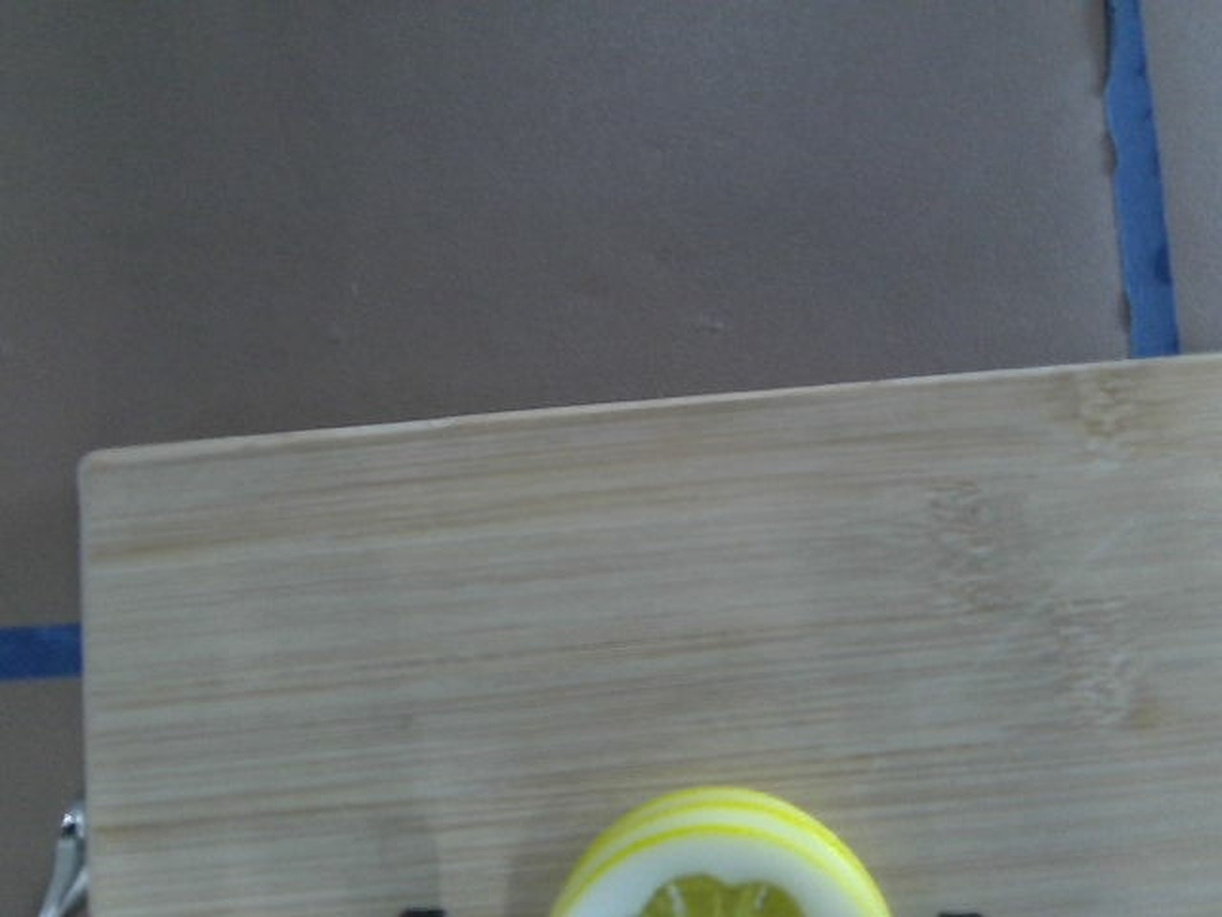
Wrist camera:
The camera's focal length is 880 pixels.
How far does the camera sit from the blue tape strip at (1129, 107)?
~18.4 cm
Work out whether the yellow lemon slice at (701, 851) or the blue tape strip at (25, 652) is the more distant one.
the blue tape strip
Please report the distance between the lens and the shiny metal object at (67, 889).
~15.8 cm
